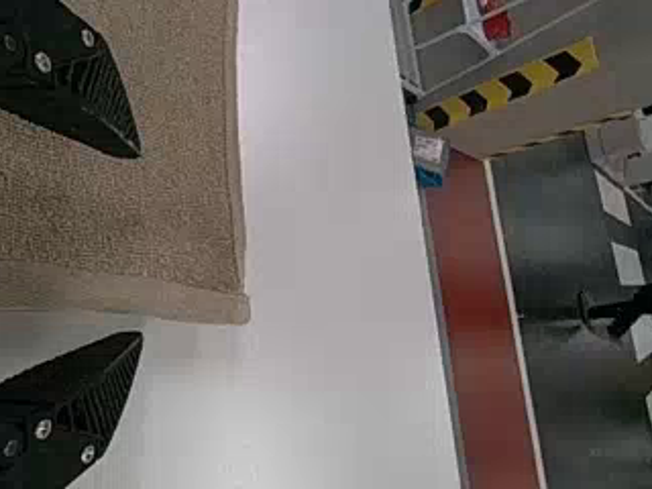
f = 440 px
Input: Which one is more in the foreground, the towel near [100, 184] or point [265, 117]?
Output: The towel near [100, 184].
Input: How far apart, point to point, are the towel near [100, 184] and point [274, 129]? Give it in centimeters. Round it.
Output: Approximately 14 cm.
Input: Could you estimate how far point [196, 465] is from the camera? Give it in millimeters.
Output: Approximately 231 mm.
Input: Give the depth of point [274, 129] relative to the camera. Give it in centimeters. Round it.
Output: Approximately 32 cm.
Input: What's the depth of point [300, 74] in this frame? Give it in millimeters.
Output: Approximately 357 mm.
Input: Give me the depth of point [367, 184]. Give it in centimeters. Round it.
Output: Approximately 39 cm.
